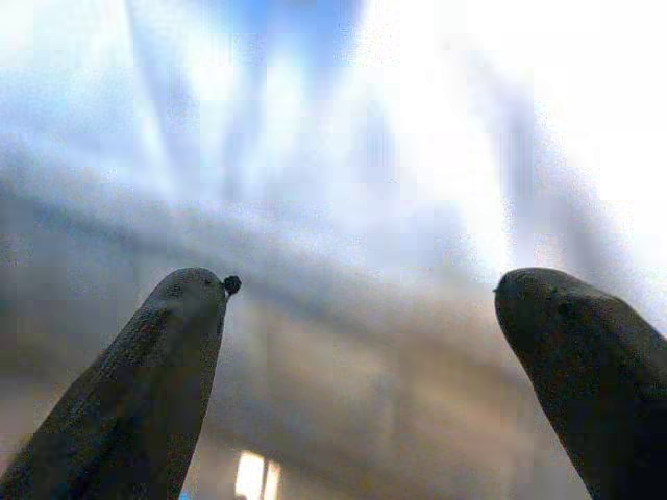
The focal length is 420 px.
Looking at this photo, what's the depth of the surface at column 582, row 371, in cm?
About 7.3 centimetres.
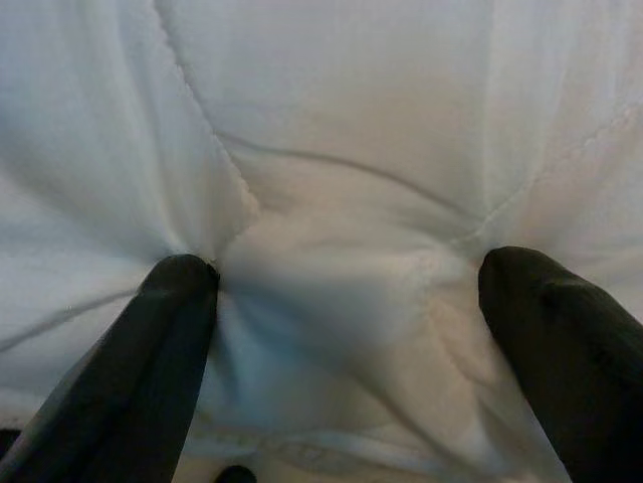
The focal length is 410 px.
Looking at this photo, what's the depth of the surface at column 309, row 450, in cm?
About 9.4 centimetres.
